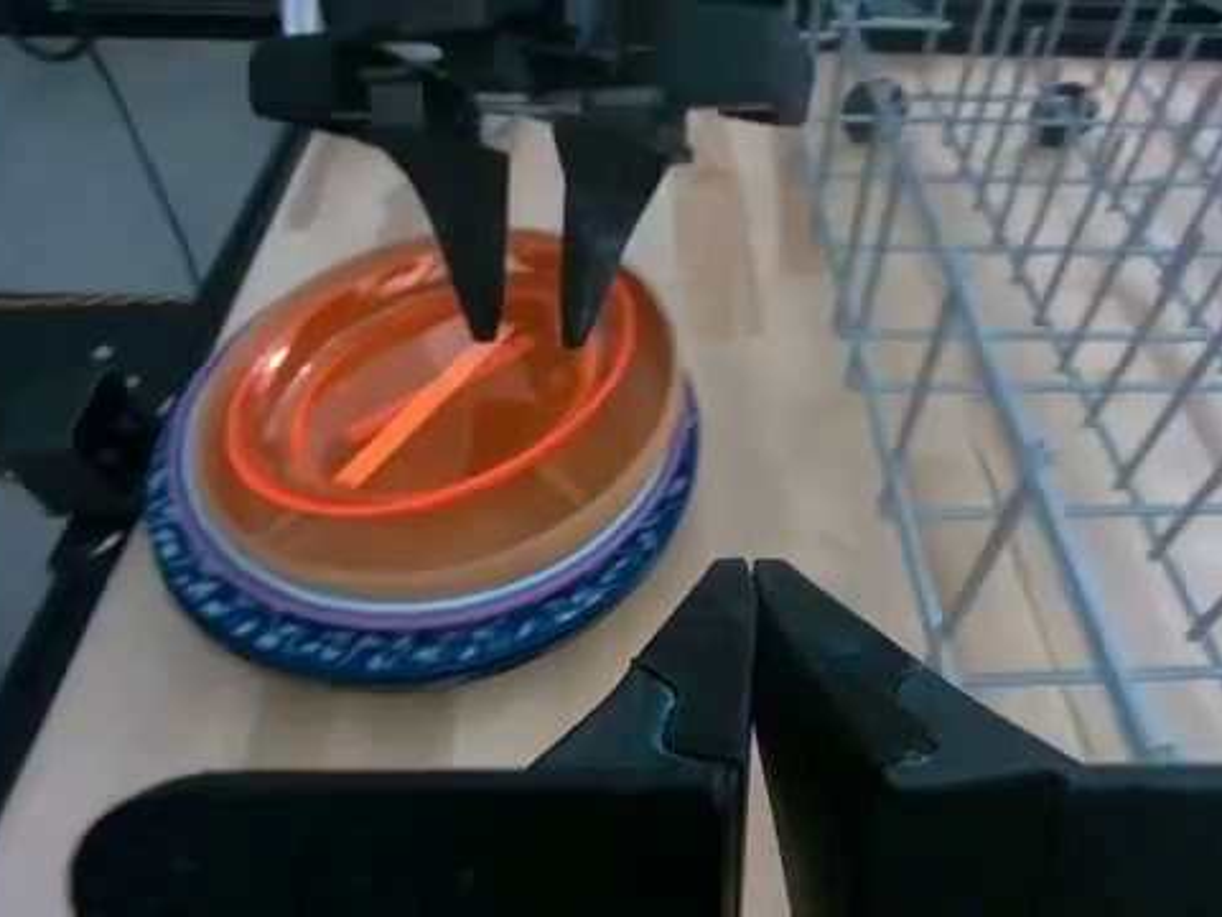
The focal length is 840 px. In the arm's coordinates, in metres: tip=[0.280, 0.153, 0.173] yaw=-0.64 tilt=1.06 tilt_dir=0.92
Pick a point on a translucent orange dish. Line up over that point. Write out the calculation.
Translucent orange dish: pixel (434, 396)
Going straight down, the gripper lands at: (720, 914)
Gap right in the picture ≈ -0.110 m
Gap up in the picture ≈ 0.170 m
Picture right, in the arm's axes = (cos(yaw), sin(yaw)) = (cos(-0.64), sin(-0.64)) = (0.802, -0.597)
Picture up, in the arm's axes = (-sin(yaw), cos(yaw)) = (0.597, 0.802)
Move = gap right × picture right + gap up × picture up = -0.110 × (0.802, -0.597) + 0.170 × (0.597, 0.802) = (0.013, 0.202) m
Goal = tip + move = (0.280, 0.153) + (0.013, 0.202) = (0.293, 0.355) m
Length of the move = √(0.013² + 0.202²) = 0.202 m
Lined up before the move (within 0.02 m)? 0.202 ≥ 0.02, so no
